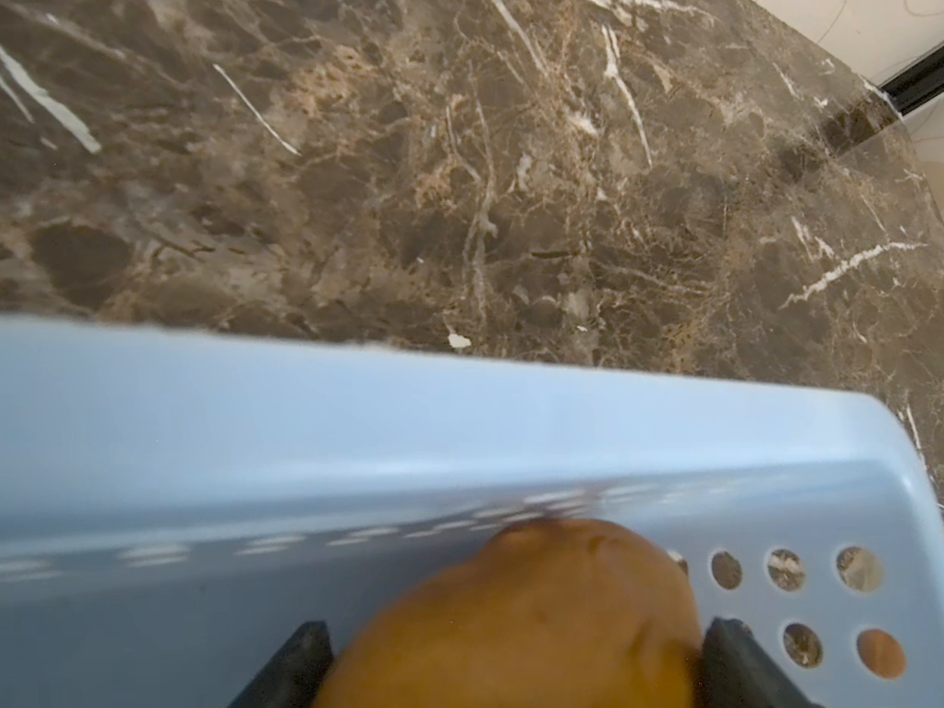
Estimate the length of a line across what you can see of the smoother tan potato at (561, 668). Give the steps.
Physical size: about 5.6 cm
Opposite edges: (333, 668), (698, 668)
Apparent size = 698 - 333 = 365 px
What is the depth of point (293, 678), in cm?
7.9
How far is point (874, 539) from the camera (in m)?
0.102
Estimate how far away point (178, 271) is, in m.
0.113
